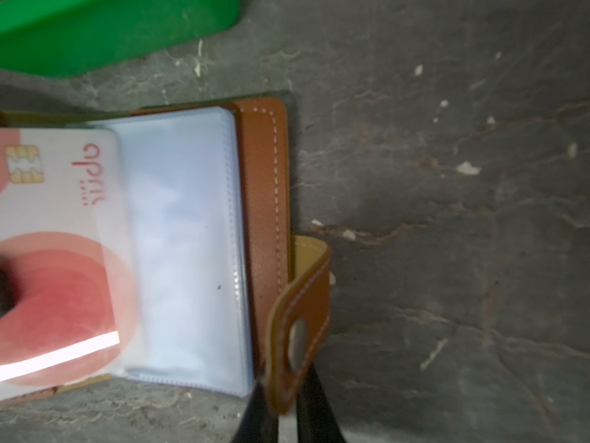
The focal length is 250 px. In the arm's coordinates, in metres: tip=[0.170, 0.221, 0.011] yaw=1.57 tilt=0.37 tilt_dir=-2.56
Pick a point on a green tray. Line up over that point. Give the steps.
Green tray: pixel (130, 23)
Spot straight below the gripper: (288, 358)
Gap right in the image ≈ -0.038 m
Gap up in the image ≈ 0.104 m
Image right, in the arm's axes = (cos(yaw), sin(yaw)) = (cos(1.57), sin(1.57)) = (0.001, 1.000)
Image up, in the arm's axes = (-sin(yaw), cos(yaw)) = (-1.000, 0.001)
Move = gap right · image right + gap up · image up = -0.038 · (0.001, 1.000) + 0.104 · (-1.000, 0.001) = (-0.104, -0.038) m
New position = tip + move = (0.170, 0.221) + (-0.104, -0.038) = (0.066, 0.183) m
Distance to move = √((-0.104)² + (-0.038)²) = 0.111 m
Lined up before moving (within 0.02 m)? 0.111 ≥ 0.02, so no
